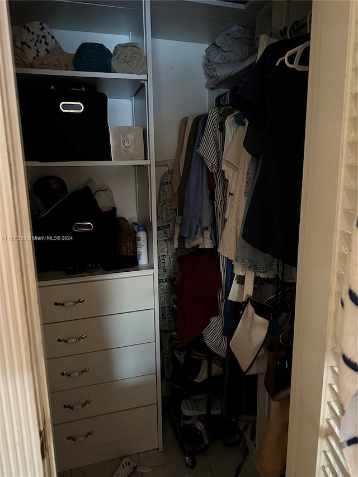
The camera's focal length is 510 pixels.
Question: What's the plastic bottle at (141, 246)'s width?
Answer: approximately 5.1 centimeters

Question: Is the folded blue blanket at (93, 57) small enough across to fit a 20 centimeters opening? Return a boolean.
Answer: true

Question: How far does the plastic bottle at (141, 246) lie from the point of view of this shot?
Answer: approximately 244.5 centimeters

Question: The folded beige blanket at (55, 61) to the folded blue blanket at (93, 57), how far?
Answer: approximately 16.2 centimeters

